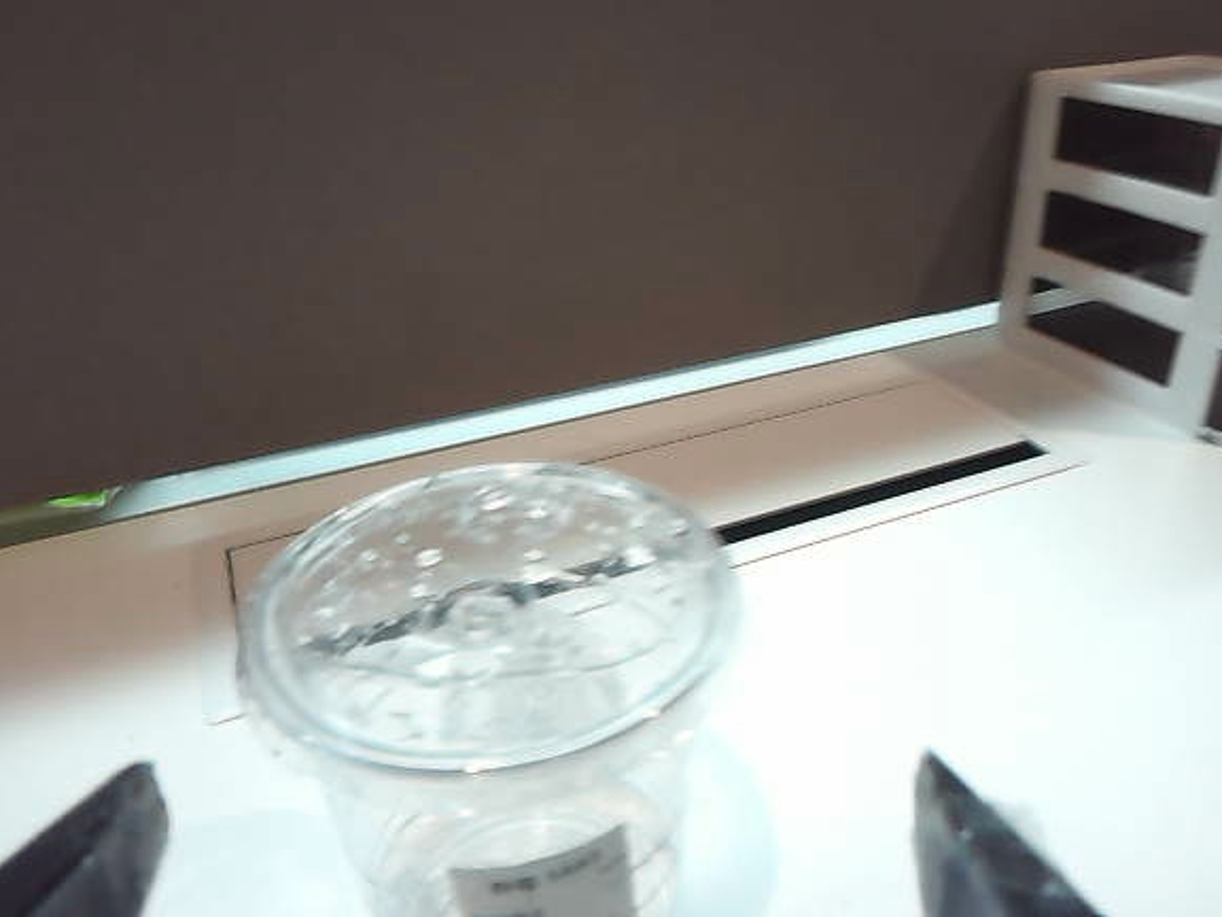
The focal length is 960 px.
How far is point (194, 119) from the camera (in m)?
0.370
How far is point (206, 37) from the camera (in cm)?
36.0
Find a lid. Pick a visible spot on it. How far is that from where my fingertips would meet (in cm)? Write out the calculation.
Where the fingertips would meet: pixel (532, 796), depth ≈ 9.5 cm
Lid: pixel (493, 614), depth ≈ 18.0 cm
Ahead = object depth - fingertip depth = 18.0 - 9.5 = 8.5 cm
Right of the fingertips ≈ -1.6 cm
Down from the fingertips ≈ 0.0 cm
Total distance = √(ahead² + right² + down²) = √(8.5² + (-1.6)² + 0.0²) = 8.6 cm
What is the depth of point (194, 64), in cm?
36.2
